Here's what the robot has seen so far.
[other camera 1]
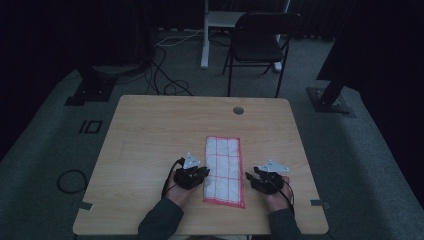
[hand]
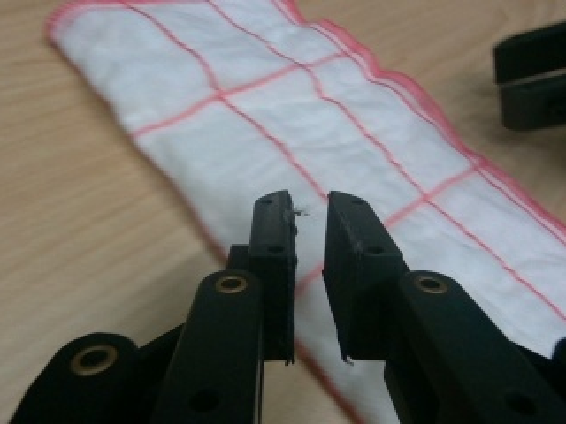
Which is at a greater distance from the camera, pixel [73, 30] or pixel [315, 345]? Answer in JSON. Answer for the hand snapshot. {"value": "pixel [73, 30]"}
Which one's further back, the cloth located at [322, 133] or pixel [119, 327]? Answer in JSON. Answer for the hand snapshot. {"value": "cloth located at [322, 133]"}
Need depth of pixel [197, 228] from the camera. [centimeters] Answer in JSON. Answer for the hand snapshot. {"value_cm": 14.4}
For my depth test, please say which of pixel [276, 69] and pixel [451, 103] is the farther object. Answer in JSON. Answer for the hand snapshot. {"value": "pixel [451, 103]"}
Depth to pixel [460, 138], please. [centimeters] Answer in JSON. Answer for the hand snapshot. {"value_cm": 20.5}
